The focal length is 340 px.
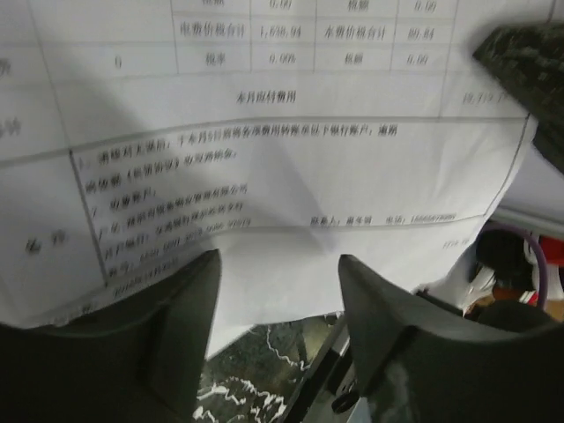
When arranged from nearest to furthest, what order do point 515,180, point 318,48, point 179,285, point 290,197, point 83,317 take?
point 83,317
point 179,285
point 318,48
point 290,197
point 515,180

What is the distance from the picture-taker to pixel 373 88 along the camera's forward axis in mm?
133

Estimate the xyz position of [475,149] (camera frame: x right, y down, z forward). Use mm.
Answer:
(80, -27, 141)

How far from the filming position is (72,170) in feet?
0.32

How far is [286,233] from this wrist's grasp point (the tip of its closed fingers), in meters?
0.01

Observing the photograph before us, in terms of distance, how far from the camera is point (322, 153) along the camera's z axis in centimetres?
14.3

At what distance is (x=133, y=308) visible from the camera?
81 millimetres

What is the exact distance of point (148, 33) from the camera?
0.10m

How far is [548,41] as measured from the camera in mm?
120

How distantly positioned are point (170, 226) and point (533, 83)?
144 millimetres

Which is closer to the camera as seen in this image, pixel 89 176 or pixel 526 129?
pixel 89 176

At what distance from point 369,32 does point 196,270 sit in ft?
0.34

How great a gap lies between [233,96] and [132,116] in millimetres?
35

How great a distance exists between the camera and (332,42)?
122 mm

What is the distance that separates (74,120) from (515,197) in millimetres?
654

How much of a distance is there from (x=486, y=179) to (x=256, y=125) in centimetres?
10.2

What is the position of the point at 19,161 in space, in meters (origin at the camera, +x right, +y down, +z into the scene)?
(-0.069, -0.014, 0.089)

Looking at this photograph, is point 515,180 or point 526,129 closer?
point 526,129

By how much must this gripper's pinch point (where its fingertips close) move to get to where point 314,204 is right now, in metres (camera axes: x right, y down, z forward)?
(0.016, -0.024, 0.005)

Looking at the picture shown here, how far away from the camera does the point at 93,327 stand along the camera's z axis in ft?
0.21

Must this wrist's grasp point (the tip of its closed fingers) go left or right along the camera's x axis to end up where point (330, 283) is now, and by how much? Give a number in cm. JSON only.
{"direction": "right", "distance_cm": 2.7}

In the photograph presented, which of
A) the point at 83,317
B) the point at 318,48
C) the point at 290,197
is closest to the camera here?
the point at 83,317

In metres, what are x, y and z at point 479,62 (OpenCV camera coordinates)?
(0.073, -0.057, 0.126)

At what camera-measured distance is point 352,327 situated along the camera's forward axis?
0.12 meters

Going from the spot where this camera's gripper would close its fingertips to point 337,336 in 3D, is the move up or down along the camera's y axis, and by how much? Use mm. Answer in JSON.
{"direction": "down", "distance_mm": 85}

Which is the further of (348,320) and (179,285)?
(348,320)

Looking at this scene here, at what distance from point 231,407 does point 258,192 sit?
14.1 centimetres
